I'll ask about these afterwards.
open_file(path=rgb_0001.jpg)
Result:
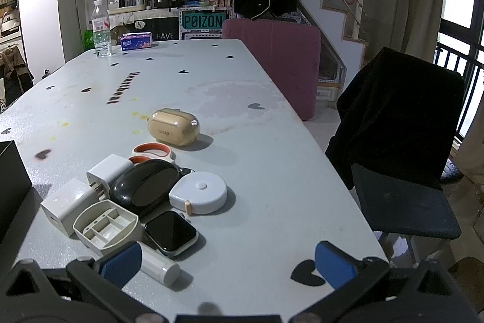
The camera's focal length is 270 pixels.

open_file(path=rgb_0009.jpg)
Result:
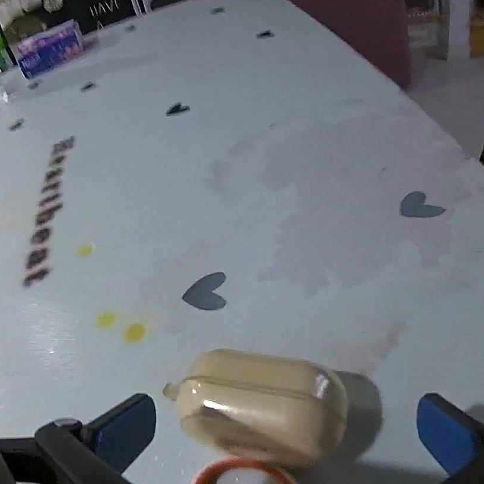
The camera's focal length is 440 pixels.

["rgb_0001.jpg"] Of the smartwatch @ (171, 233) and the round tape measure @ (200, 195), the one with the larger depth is the round tape measure.
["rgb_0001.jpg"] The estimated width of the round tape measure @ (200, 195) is 56 mm.
